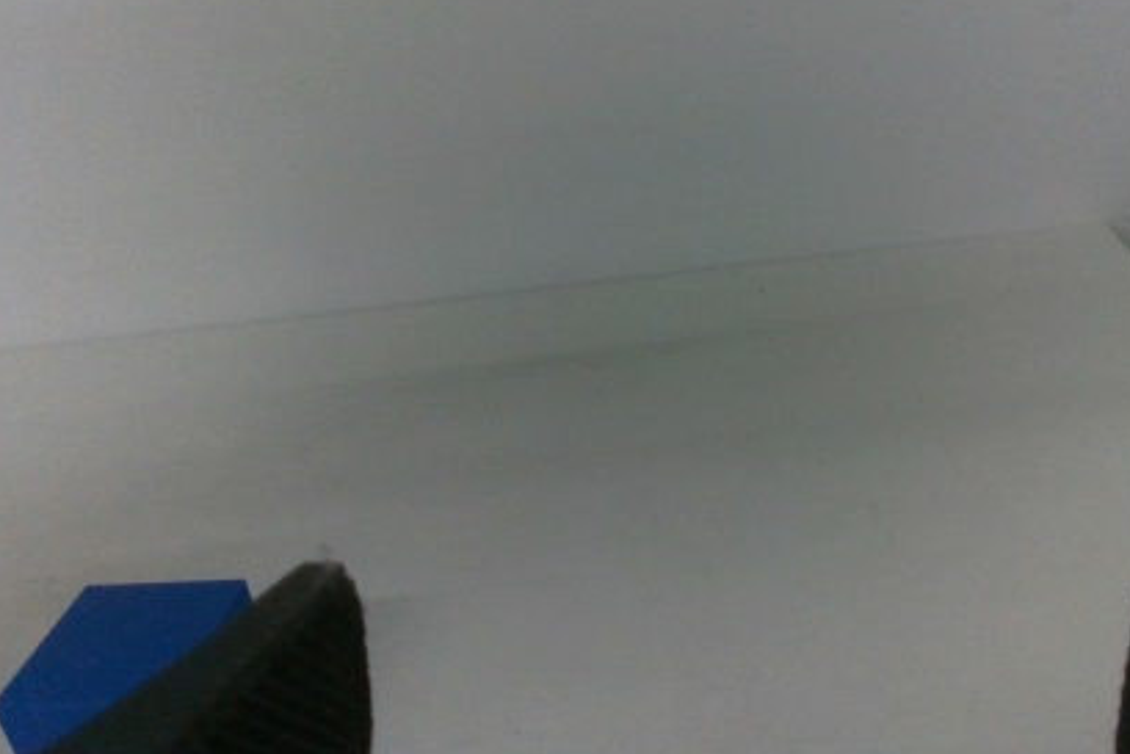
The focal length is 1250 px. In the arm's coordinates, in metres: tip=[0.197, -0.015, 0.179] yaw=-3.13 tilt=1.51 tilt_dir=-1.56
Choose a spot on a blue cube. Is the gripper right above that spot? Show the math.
Blue cube: pixel (131, 628)
Where the gripper would land: below the picture
Offset right in the picture ≈ -0.175 m
Offset up in the picture ≈ 0.192 m
Picture right, in the arm's axes = (cos(yaw), sin(yaw)) = (cos(-3.13), sin(-3.13)) = (-1.000, -0.012)
Picture up, in the arm's axes = (-sin(yaw), cos(yaw)) = (0.012, -1.000)
Move = offset right · picture right + offset up · picture up = -0.175 · (-1.000, -0.012) + 0.192 · (0.012, -1.000) = (0.177, -0.190) m
Target = tip + move = (0.197, -0.015) + (0.177, -0.190) = (0.374, -0.205) m
Distance to move = √(0.177² + (-0.190)²) = 0.260 m
Lined up (within 0.02 m)? 0.260 ≥ 0.02, so no
